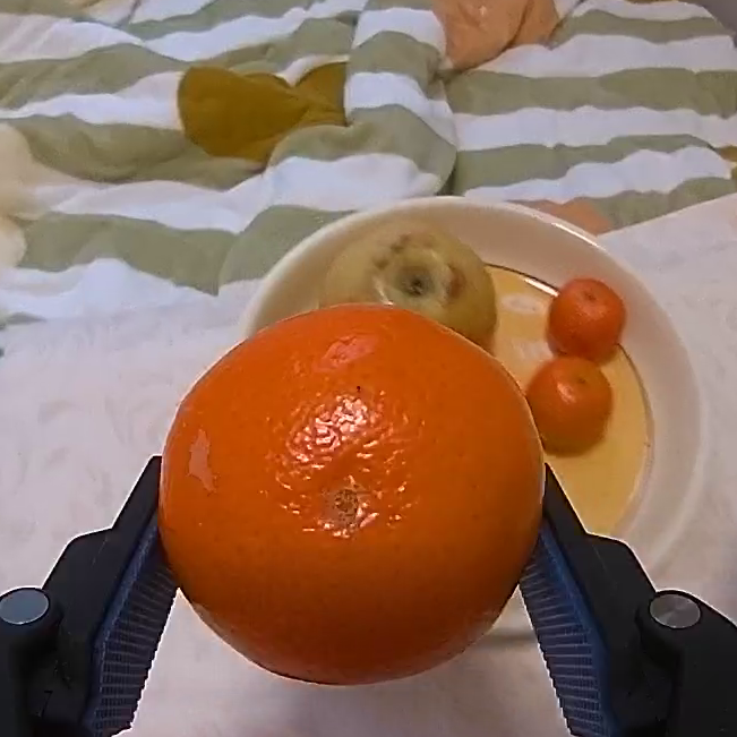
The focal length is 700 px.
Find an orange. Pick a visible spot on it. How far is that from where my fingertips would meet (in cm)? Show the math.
Where the fingertips would meet: at (351, 477), depth ≈ 13.1 cm
Orange: at (353, 469), depth ≈ 8.4 cm
Forward = object depth - fingertip depth = 8.4 - 13.1 = -4.7 cm
Right of the fingertips ≈ 0.0 cm
Down from the fingertips ≈ -1.3 cm
Total distance = sqrt(forward^2 + right^2 + down^2) = sqrt((-4.7)^2 + 0.0^2 + (-1.3)^2) = 4.9 cm
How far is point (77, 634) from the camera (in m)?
0.071
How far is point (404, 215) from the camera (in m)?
0.329
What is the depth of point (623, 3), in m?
0.904
